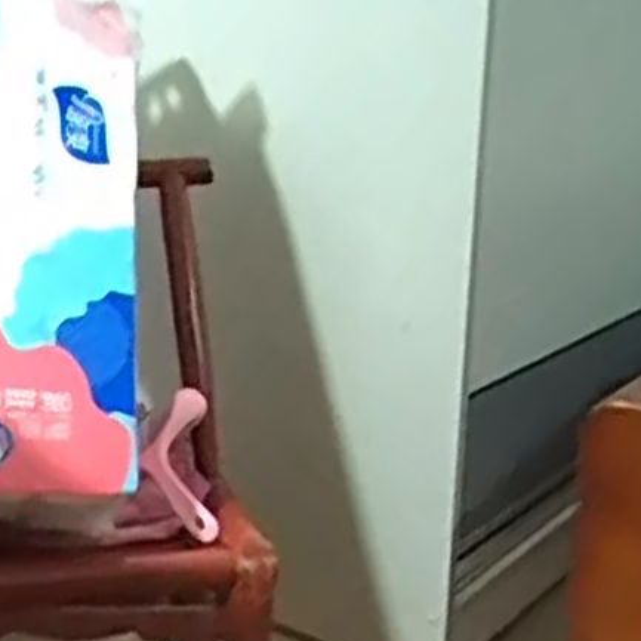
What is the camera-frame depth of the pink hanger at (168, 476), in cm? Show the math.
Opposite edges: (186, 387), (201, 542)
Actual size across the line of sight ≈ 16.0 cm
Size in the image = √((201 - 186)² + (542 - 387)²) = 156 px
Focal length ≈ 1170 px
Distance = focal length × actual size / size in the image = 1170 × 16.0 / 156 = 120.0 cm
